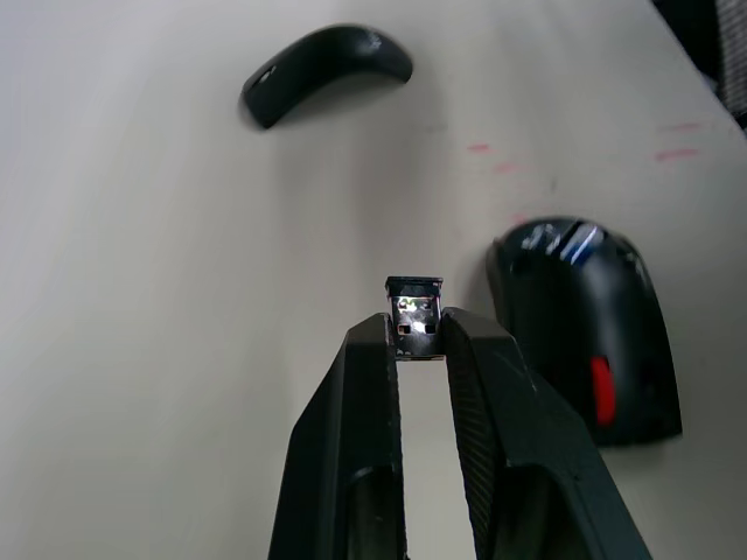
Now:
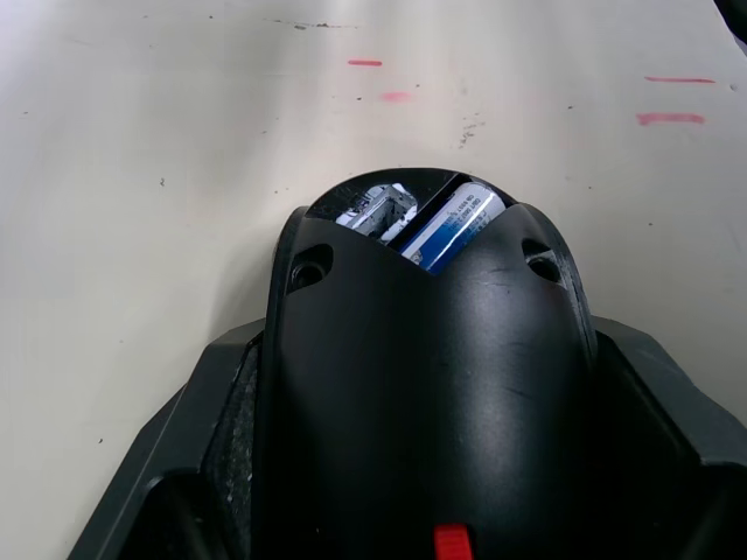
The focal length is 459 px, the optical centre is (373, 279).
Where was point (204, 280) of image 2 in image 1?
hidden
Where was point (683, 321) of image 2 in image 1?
[700, 271]
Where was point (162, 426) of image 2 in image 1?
on the gripper
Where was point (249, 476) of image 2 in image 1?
on the gripper
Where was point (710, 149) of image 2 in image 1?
[703, 170]
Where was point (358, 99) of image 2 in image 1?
[481, 172]
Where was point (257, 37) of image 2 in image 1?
[404, 141]
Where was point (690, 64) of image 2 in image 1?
[683, 115]
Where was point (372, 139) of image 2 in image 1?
[497, 196]
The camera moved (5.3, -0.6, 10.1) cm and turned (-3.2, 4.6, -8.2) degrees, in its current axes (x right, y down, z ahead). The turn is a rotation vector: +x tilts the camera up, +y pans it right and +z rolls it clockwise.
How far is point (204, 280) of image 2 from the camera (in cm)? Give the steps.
Match in image 1: hidden, so can't triangulate
Depth ≈ 11.7 cm
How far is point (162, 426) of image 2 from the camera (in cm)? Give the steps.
Match in image 1: it moves with the camera, so can't triangulate
Depth ≈ 6.3 cm
